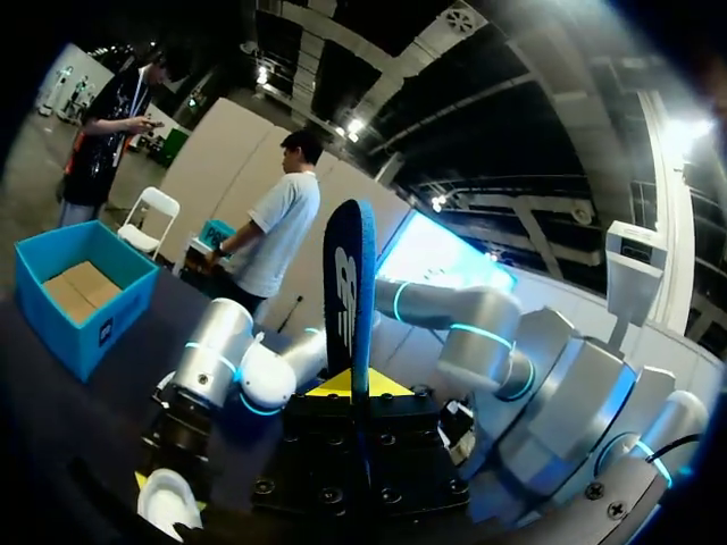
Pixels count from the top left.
### As seen in the photo, which lies farther from the camera: the spot at (481,361) or the spot at (265,92)?
spot at (265,92)

### depth from camera for the spot at (498,358)
(Unit: centimeters)
34

### please estimate depth for the spot at (292,190)
(Unit: centimeters)
130

### Tell me if the spot at (184,199) is beyond 80 cm from the camera.
Yes

